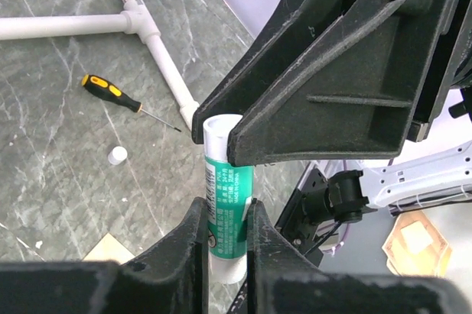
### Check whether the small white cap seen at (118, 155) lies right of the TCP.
No.

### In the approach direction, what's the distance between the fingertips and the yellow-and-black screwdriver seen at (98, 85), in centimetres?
28.7

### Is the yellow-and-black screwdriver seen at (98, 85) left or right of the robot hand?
left

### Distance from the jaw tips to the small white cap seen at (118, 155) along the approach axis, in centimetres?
20.7

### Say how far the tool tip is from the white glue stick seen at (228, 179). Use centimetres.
2.7

